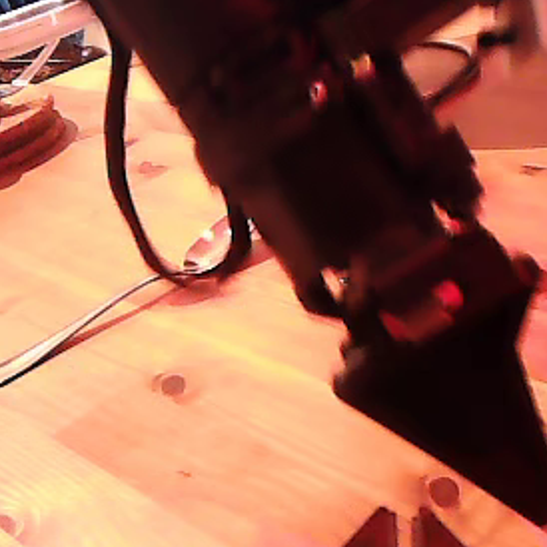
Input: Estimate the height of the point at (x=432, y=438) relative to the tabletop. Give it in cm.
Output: about 8.1 centimeters
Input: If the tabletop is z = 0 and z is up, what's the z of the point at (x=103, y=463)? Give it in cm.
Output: about 0.0 centimeters
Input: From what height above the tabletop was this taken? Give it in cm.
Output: about 24.7 centimeters
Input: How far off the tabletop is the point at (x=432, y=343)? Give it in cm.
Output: about 10.9 centimeters
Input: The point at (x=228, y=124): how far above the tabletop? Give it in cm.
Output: about 16.9 centimeters
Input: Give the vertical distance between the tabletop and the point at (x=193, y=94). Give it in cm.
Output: about 17.7 centimeters
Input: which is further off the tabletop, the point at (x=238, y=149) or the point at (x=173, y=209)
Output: the point at (x=238, y=149)
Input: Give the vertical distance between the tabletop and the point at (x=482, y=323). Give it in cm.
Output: about 11.1 centimeters
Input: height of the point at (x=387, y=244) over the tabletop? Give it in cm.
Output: about 13.7 centimeters
